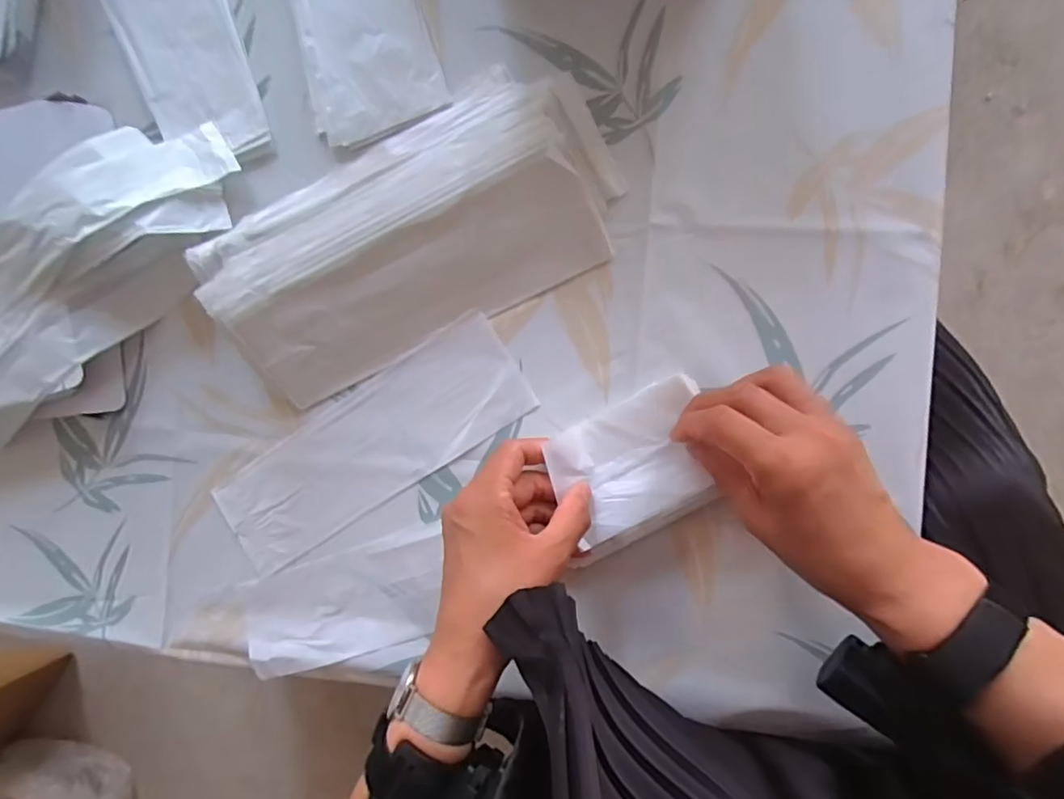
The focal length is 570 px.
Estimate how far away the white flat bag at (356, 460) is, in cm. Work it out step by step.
Opposite edges: (234, 534), (511, 355)
Real size ≈ 24.1 cm
Size in pixels = sqrt((511 - 234)^2 + (534 - 355)^2) = 330 px
Distance from the camera = focal length * real size / size in pixels = 570 * 24.1 / 330 = 41.6 cm
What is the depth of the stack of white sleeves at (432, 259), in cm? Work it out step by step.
Opposite edges: (222, 325), (602, 137)
Real size ≈ 28.8 cm
Size in pixels = sqrt((602 - 222)^2 + (325 - 137)^2) = 424 px
Distance from the camera = focal length * real size / size in pixels = 570 * 28.8 / 424 = 38.7 cm
